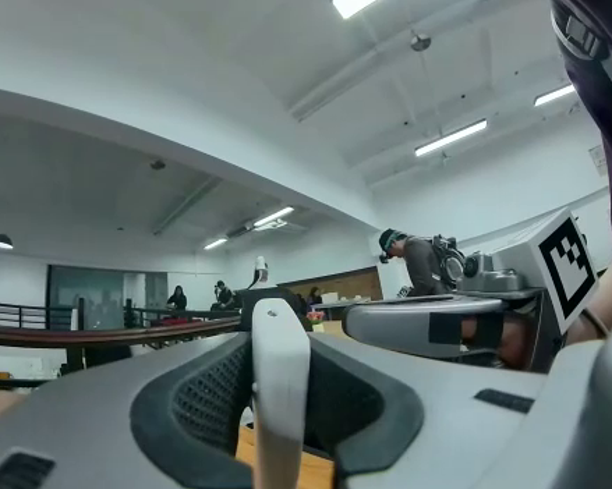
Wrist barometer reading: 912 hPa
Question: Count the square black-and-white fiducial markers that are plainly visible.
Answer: One marker

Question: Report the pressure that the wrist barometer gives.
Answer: 912 hPa

Question: Along the viewing direction, how far away is the spot at (x=360, y=75)? Use a full sentence.
Answer: The depth of the spot at (x=360, y=75) is 2.45 metres.

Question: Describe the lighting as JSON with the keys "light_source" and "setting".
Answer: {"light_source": "ceiling lights", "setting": "indoor"}

Question: Identify whichever of the spot at (x=279, y=421) and the spot at (x=345, y=41) lies farther from the camera. Use a full sentence.
Answer: Ranking the spot at (x=279, y=421) and the spot at (x=345, y=41) by depth, the farther comes out as the spot at (x=345, y=41).

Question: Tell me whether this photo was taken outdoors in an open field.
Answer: No, it was taken inside a room with white walls and ceiling lights.

